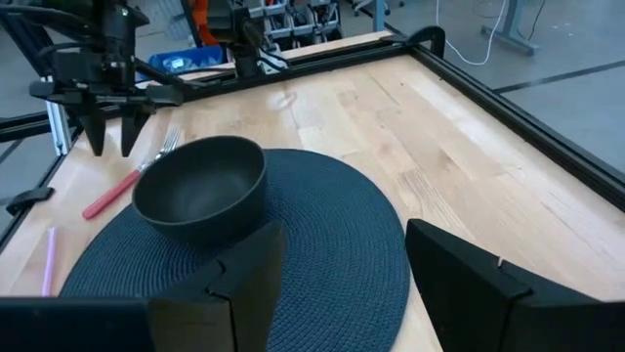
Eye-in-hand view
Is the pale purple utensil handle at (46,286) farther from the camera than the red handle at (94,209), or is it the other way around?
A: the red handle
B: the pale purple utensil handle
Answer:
A
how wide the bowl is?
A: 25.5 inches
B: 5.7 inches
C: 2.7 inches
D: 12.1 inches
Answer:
B
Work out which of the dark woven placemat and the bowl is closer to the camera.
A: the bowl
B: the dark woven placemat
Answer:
B
